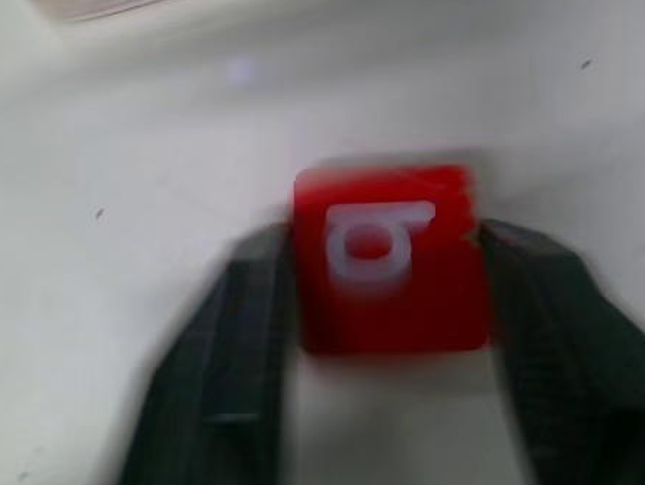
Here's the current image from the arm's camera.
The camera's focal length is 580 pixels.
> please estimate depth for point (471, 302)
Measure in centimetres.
9 centimeters
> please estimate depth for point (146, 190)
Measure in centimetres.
12 centimeters
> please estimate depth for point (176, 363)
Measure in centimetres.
7 centimeters
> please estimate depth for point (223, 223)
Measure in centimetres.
12 centimeters
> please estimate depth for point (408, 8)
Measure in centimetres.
12 centimeters
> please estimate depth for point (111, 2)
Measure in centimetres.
12 centimeters
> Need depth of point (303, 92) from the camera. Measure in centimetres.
12 centimeters
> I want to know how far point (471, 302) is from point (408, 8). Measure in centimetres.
7 centimeters
